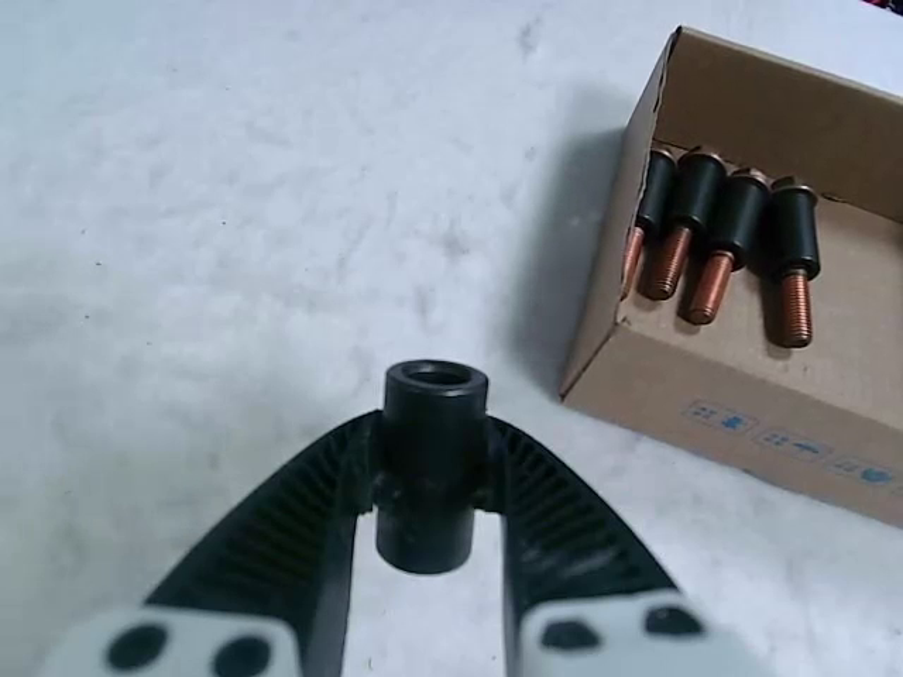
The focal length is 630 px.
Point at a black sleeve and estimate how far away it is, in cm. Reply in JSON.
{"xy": [432, 492], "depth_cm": 12.4}
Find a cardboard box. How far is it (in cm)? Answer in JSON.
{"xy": [734, 409], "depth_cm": 18.2}
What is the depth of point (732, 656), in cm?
7.2
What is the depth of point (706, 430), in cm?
19.6
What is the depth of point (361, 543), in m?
0.182
